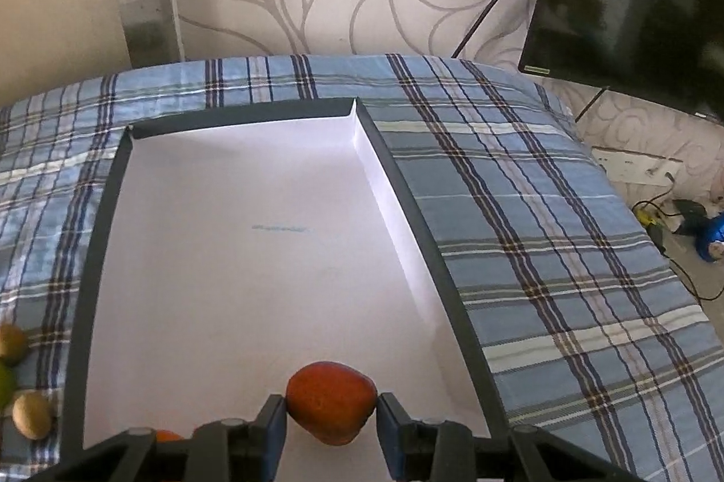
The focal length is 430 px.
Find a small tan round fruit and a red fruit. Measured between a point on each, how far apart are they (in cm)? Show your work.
Small tan round fruit: pixel (31, 414), depth ≈ 17.0 cm
Red fruit: pixel (329, 399), depth ≈ 13.4 cm
Offset across the image ≈ 15.2 cm
Depth offset = 17.0 − 13.4 = 3.6 cm
Total distance = √(offset across the image² + depth offset²) = √(15.2² + 3.6²) = 15.6 cm
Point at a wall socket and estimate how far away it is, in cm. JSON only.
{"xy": [631, 167], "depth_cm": 73.2}
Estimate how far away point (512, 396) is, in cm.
20.0
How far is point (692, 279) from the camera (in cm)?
75.3
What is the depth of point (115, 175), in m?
0.240
